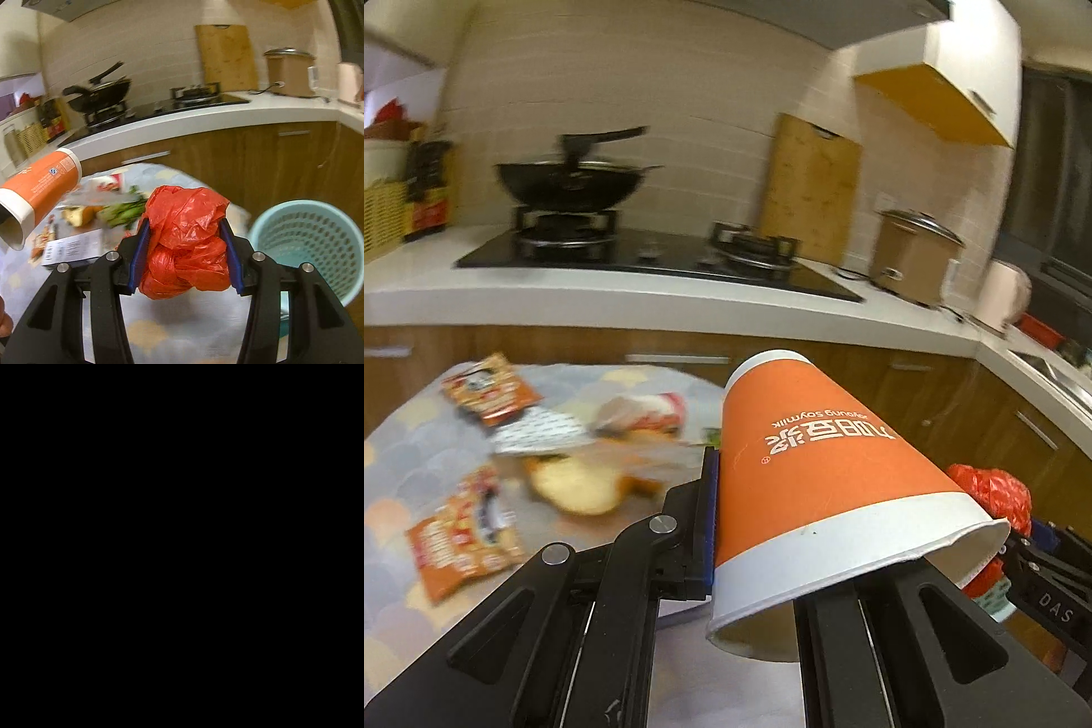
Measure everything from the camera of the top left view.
- dist the light blue perforated bin seen at <310, 246> to the crumpled red plastic bag seen at <187, 238>: 450 mm
- the cooker seen at <289, 73>–pixel <144, 227> distance: 843 mm
- the crumpled red plastic bag seen at <187, 238> or the printed box seen at <75, 249> nearer camera: the crumpled red plastic bag
- the cooker seen at <289, 73> depth (from camera): 543 mm
- depth at pixel <283, 74>: 566 mm
- the printed box seen at <75, 249> to the cutting board seen at <226, 56> straight line: 1067 mm
- viewer distance to pixel <137, 169>: 463 mm
